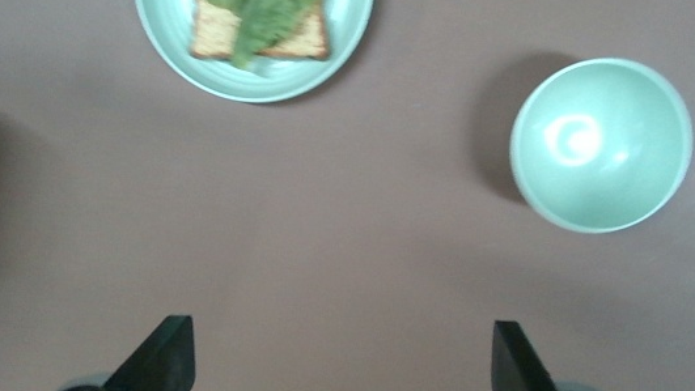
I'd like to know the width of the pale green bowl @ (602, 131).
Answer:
13.9 centimeters
